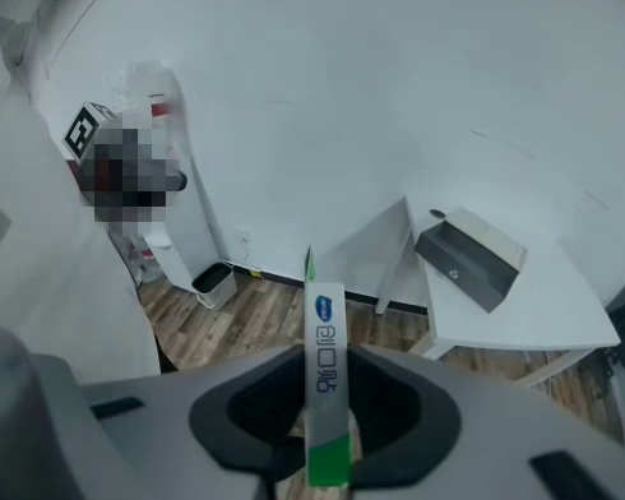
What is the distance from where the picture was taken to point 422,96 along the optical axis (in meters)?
0.48

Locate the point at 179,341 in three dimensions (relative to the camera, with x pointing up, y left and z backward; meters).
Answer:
(-0.518, 0.771, -0.938)

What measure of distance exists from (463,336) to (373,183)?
0.61 metres

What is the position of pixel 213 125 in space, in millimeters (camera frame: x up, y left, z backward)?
(552, 447, -732)

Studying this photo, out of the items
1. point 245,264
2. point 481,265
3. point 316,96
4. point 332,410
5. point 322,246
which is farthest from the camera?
point 245,264

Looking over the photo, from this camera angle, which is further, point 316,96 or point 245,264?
point 245,264

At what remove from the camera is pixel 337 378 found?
100 mm

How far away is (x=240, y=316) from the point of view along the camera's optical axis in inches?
42.71

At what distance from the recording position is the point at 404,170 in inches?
25.48

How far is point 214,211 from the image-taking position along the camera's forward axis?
1.05 meters

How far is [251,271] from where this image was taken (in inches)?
50.05

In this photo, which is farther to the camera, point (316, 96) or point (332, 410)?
point (316, 96)

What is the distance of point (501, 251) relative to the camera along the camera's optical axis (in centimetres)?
34.7

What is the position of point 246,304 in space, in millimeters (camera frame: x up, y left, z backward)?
(-335, 410, -1151)

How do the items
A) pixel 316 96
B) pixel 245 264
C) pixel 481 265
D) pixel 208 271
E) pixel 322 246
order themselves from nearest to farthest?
1. pixel 481 265
2. pixel 316 96
3. pixel 322 246
4. pixel 208 271
5. pixel 245 264

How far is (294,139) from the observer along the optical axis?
69.6 centimetres

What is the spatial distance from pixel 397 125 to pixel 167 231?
109.0 centimetres

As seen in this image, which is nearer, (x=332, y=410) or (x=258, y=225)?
(x=332, y=410)

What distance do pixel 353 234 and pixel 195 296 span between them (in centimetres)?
108.0

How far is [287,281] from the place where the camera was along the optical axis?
124.4cm

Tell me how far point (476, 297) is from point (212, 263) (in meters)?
1.34

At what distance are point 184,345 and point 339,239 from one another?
3.425 feet

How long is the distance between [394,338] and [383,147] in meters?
0.98
